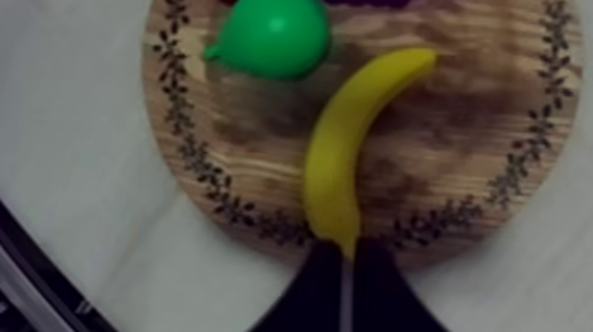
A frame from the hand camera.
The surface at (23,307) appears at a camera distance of 42.6 cm.
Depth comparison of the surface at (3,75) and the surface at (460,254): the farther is the surface at (3,75).
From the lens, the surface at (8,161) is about 42.9 cm away.
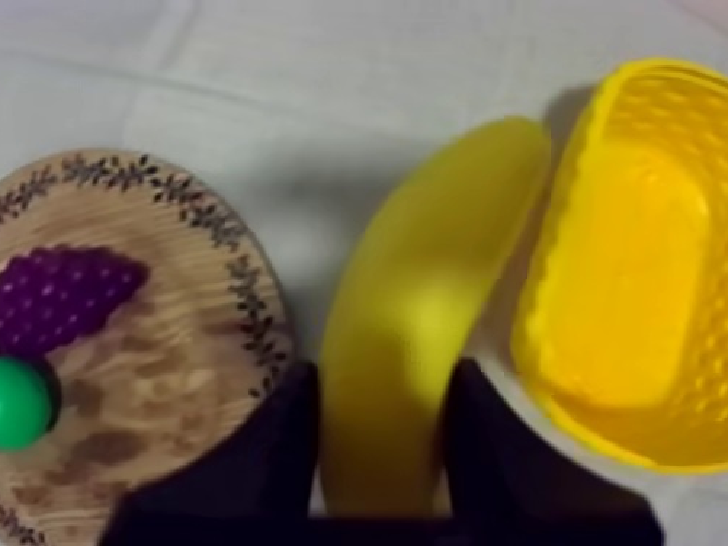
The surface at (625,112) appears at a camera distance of 31.7 cm.
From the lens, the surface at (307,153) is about 35.6 cm away.
